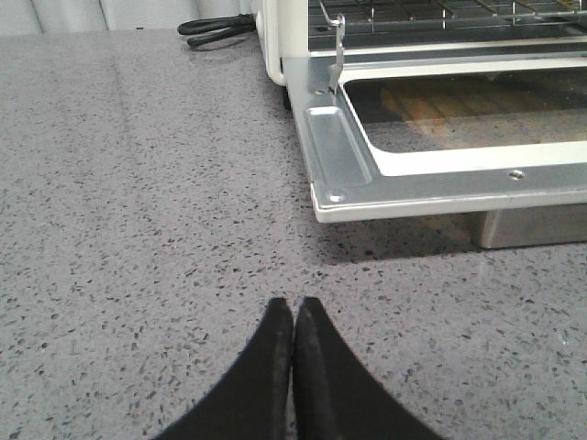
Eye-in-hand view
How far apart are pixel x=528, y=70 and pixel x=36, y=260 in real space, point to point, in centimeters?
about 29.5 cm

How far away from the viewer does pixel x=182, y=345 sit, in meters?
about 0.163 m

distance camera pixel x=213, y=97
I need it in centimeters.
about 35.8 cm

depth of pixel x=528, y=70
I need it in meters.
about 0.286 m

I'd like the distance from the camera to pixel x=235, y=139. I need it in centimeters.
about 29.5 cm

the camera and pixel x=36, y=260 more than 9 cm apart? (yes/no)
yes

